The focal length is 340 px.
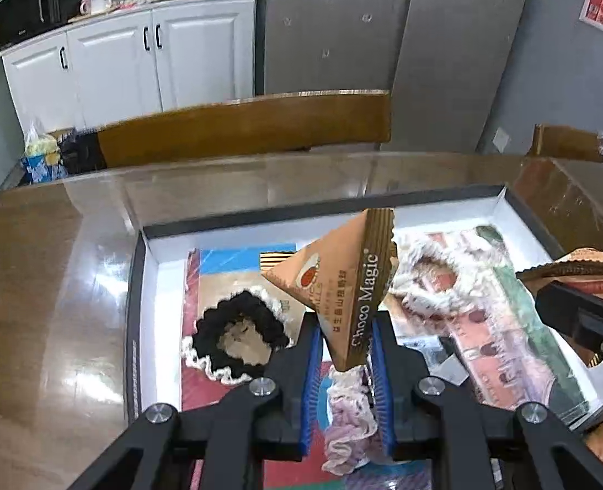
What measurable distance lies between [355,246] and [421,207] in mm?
186

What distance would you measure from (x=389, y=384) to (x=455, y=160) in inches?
13.81

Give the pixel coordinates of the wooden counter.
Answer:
(41,283)

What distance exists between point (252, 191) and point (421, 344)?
0.202 meters

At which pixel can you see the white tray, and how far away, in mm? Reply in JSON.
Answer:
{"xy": [513, 205], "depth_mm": 262}

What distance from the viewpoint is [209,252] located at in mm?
243

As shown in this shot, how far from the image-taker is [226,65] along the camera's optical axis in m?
1.318

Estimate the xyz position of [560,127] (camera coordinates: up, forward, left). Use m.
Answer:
(0.206, 0.441, -0.446)

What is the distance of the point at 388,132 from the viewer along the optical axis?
426 mm

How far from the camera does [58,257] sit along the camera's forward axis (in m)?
0.252

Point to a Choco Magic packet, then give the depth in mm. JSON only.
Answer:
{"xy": [342, 283], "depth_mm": 103}

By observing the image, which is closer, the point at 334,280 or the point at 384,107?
the point at 334,280

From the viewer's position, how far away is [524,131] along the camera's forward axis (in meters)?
1.034

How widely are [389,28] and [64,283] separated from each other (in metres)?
1.086

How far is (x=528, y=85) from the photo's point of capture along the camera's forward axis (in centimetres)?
94.8

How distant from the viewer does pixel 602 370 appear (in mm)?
163

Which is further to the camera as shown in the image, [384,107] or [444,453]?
[384,107]

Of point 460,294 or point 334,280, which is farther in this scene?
point 460,294

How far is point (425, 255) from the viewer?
0.237 meters

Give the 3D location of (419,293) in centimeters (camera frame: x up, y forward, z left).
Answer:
(-3.2, 20.8, -7.5)

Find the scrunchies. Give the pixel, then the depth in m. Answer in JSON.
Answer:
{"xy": [240, 339], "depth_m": 0.203}
